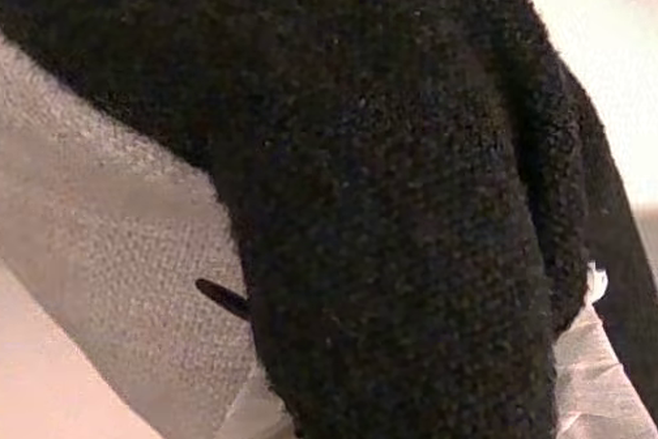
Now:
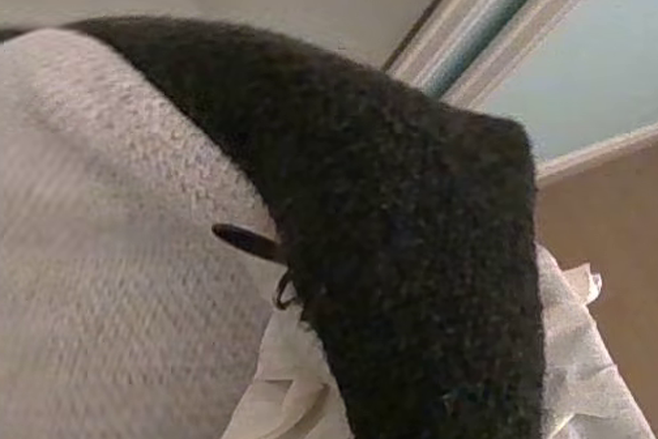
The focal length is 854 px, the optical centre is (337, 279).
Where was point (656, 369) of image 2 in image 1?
out of view
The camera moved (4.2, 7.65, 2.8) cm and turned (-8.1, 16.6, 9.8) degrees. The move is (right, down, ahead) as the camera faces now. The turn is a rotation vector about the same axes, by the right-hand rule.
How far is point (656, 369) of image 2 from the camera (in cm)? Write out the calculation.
In image 1: out of view, so can't triangulate
Depth by eye ≈ 138.7 cm
